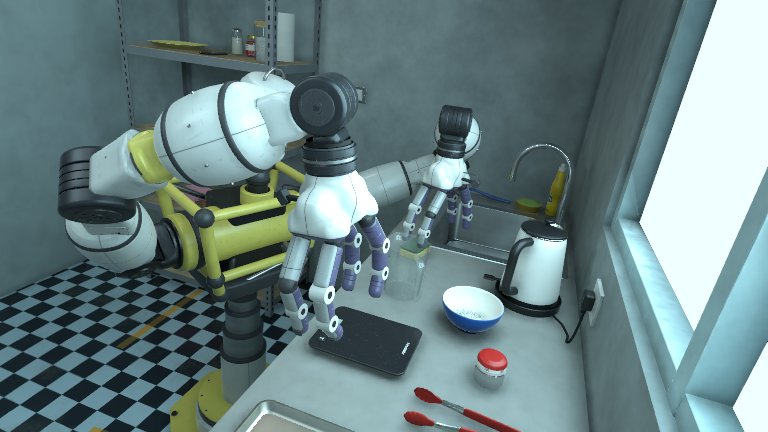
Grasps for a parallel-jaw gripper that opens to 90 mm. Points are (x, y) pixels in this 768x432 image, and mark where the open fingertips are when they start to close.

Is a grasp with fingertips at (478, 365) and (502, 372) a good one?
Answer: No

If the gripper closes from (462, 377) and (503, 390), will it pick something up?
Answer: No

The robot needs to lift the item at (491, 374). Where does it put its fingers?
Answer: [[470, 362], [510, 375]]

